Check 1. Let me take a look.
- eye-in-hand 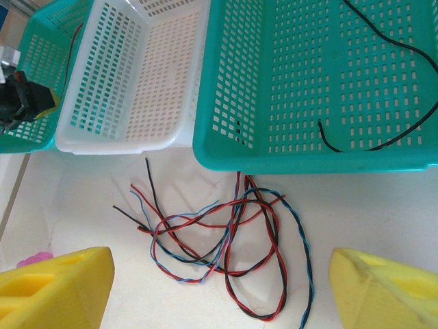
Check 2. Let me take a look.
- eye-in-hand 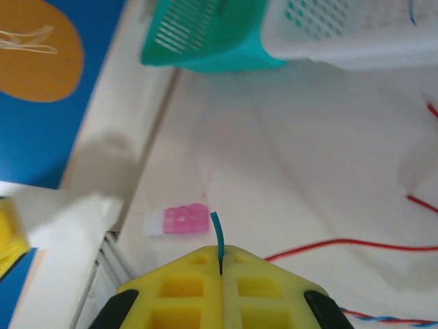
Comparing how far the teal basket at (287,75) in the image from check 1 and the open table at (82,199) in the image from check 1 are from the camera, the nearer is the teal basket.
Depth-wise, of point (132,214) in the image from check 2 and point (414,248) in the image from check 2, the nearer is point (414,248) in the image from check 2.
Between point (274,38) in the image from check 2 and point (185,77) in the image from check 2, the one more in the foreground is point (274,38) in the image from check 2.
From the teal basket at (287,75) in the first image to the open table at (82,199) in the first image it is 44 cm.
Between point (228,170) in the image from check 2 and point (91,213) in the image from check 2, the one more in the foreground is point (228,170) in the image from check 2.
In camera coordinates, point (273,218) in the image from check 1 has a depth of 33 cm.
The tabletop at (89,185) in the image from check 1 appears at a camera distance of 53 cm.
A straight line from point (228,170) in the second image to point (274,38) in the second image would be 19 cm long.
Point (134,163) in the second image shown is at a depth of 61 cm.
